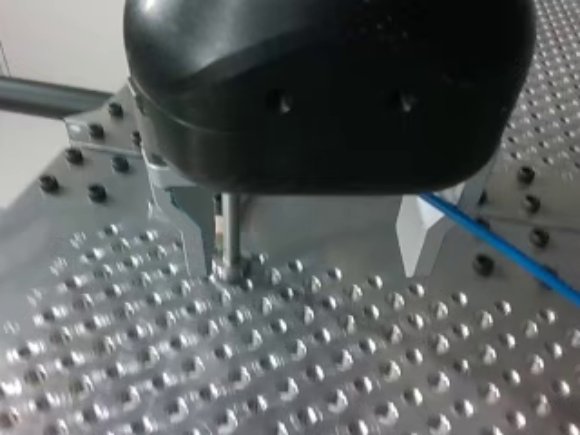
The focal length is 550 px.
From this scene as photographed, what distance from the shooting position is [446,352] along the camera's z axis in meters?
0.244

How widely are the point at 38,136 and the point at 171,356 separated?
159.0 centimetres

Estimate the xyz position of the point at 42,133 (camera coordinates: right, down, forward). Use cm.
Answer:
(-74.7, -25.5, 164.6)

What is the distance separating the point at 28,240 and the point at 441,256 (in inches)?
8.47

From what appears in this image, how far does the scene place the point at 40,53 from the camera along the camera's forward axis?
173.4 cm

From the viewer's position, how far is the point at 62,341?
235 millimetres

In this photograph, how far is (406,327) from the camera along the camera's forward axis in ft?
0.830

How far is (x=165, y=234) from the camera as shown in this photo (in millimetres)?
291

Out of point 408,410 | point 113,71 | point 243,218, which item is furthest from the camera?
point 113,71

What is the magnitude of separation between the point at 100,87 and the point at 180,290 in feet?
5.477

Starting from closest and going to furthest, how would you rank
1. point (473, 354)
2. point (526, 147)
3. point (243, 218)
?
point (473, 354) < point (243, 218) < point (526, 147)

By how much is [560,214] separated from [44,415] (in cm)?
28.6

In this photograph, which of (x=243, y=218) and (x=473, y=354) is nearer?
(x=473, y=354)

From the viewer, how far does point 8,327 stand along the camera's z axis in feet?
0.782

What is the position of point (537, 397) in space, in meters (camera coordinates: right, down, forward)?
(0.101, 0.074, 0.229)

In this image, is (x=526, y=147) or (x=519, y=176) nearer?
(x=519, y=176)

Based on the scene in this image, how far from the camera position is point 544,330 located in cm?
25.7

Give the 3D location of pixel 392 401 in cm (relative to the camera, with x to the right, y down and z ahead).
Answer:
(4.1, 7.4, 22.3)

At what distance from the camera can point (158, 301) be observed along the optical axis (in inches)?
10.16

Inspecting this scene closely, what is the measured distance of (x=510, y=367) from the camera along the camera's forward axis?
24.0 centimetres

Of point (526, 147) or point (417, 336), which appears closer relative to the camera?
point (417, 336)

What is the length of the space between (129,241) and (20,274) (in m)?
0.054

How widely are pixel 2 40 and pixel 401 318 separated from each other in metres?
1.865
